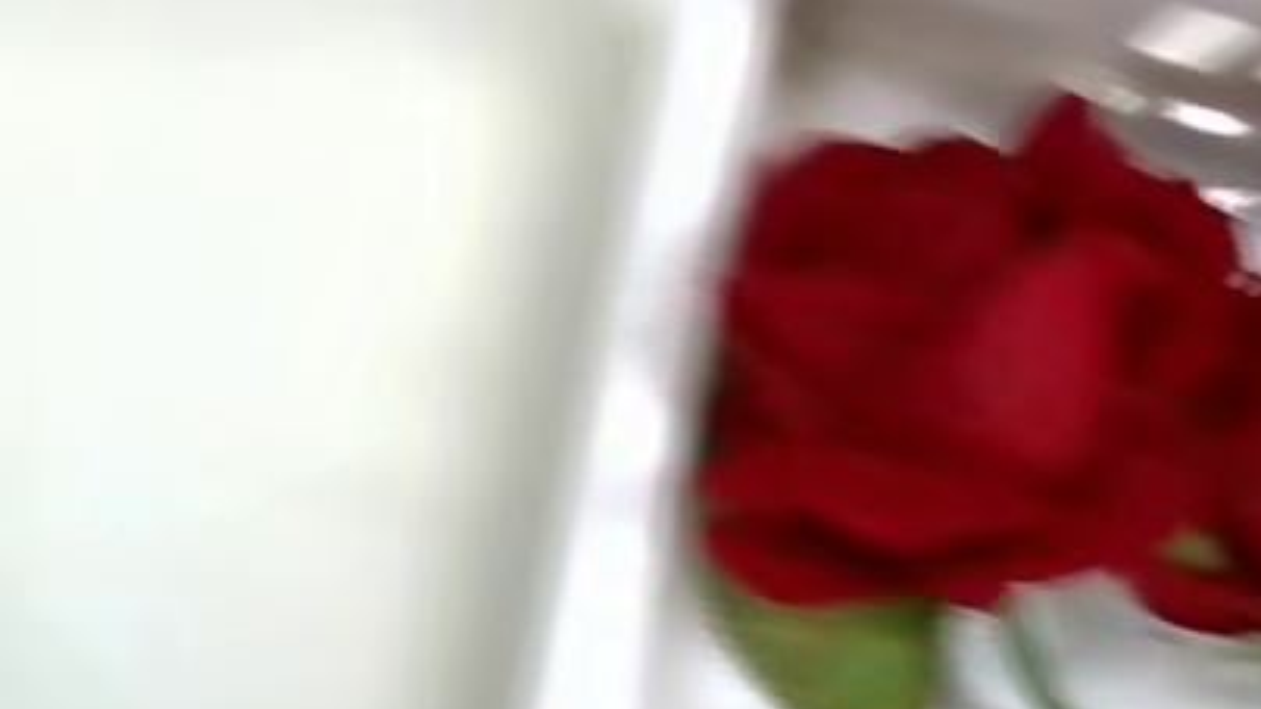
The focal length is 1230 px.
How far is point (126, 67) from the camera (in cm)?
23.0
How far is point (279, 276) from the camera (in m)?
0.234
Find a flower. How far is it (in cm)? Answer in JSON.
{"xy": [959, 373], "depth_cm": 16.5}
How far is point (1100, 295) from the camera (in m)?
0.169
